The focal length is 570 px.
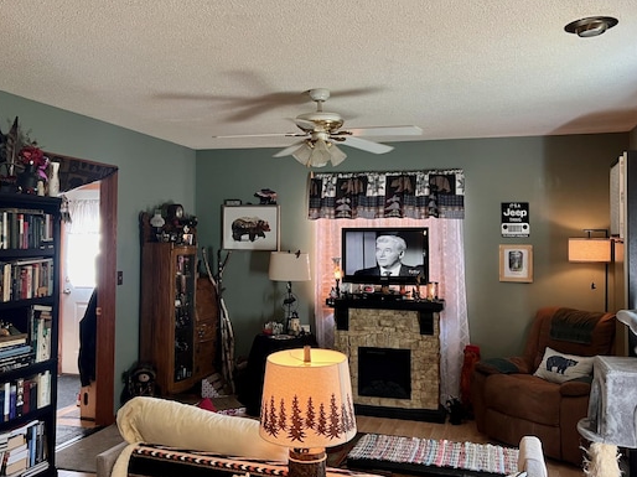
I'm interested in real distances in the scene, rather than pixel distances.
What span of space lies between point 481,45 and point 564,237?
10.0 feet

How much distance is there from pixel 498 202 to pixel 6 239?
419 cm

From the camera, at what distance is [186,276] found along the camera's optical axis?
572 centimetres

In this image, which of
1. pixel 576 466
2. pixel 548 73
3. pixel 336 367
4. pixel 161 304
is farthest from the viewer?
pixel 161 304

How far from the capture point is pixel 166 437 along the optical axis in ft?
7.37

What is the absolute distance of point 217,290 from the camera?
6.22 meters

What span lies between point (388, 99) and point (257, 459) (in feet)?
8.90

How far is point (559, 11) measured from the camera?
2457 mm

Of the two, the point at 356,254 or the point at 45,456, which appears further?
the point at 356,254

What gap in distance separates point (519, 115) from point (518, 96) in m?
0.70

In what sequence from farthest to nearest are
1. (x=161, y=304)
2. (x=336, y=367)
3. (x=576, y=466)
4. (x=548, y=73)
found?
(x=161, y=304)
(x=576, y=466)
(x=548, y=73)
(x=336, y=367)

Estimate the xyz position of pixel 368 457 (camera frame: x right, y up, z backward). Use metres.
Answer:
(0.28, -1.22, -3.24)

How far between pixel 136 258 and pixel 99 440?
1.64 metres

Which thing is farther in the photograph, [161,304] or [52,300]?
[161,304]

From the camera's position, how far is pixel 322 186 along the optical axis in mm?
5943

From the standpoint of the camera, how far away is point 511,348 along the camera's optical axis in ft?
18.0

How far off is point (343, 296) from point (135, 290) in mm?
1988

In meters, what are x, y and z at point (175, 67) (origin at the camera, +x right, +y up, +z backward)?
(-0.82, 0.98, -3.25)

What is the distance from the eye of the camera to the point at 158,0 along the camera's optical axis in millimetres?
2337

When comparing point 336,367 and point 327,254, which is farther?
point 327,254

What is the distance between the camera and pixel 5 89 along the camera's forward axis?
3.81 metres

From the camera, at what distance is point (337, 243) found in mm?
5889

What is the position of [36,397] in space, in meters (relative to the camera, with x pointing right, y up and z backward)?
(-1.85, -1.04, -3.76)
